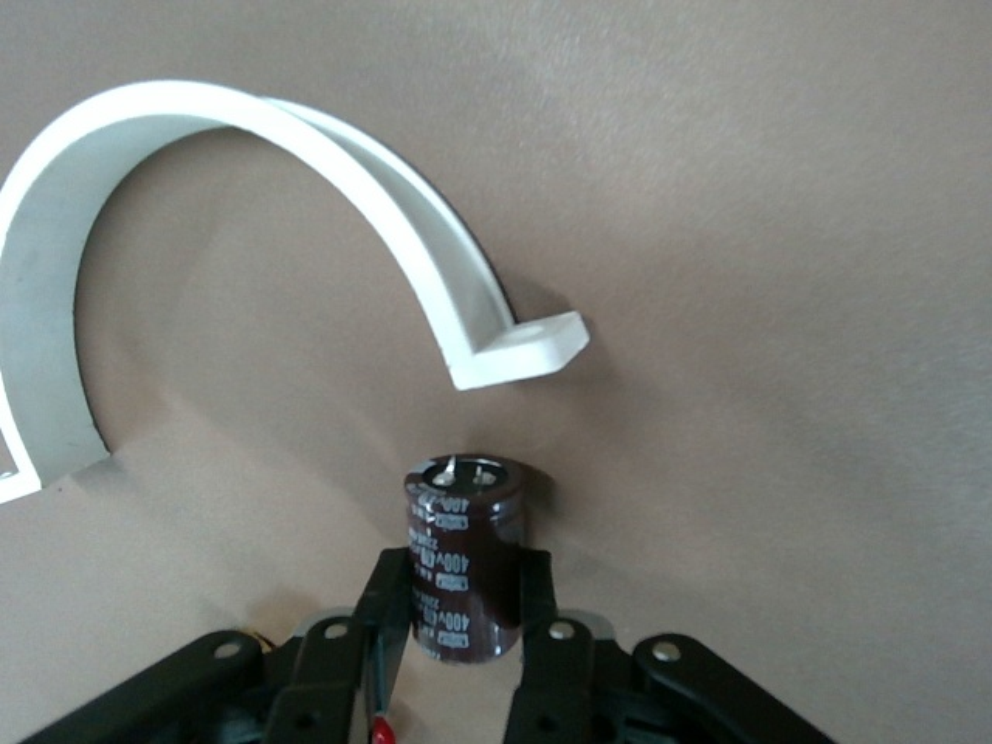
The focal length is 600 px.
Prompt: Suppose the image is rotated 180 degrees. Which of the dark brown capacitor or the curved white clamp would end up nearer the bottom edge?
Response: the curved white clamp

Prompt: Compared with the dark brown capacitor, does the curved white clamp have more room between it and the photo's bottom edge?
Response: yes

